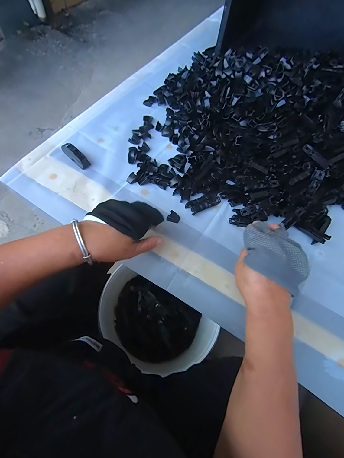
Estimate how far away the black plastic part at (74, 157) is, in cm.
45.5
